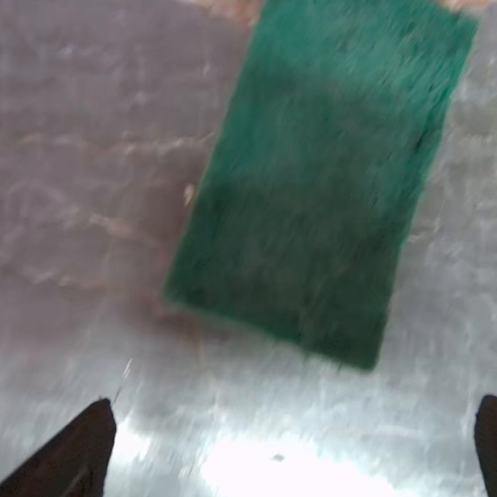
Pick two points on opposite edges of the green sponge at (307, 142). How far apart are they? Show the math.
Real size ~ 6.6 cm
Opposite edges: (227, 115), (423, 183)
Apparent size = sqrt((423 - 227)**2 + (183 - 115)**2) = 207 px
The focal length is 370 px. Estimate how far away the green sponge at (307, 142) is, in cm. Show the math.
Depth = focal length * real size / apparent size = 370 * 6.6 / 207 = 11.8 cm
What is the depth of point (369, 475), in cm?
13.5
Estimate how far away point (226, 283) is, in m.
0.110
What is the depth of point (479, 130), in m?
0.143
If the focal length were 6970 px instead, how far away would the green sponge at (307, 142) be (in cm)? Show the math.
Depth = focal length * real size / apparent size = 6970 * 6.6 / 207 = 222.2 cm
